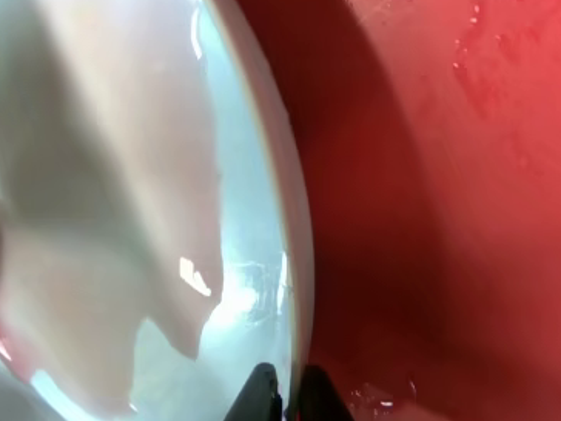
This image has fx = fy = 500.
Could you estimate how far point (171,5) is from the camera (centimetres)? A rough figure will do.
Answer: Looks like 10 centimetres.
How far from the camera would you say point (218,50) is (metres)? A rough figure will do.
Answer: About 0.10 metres.
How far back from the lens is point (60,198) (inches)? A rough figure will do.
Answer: Estimated at 5 inches.
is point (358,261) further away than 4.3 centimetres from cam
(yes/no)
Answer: yes
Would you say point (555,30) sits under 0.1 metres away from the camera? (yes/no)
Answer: yes
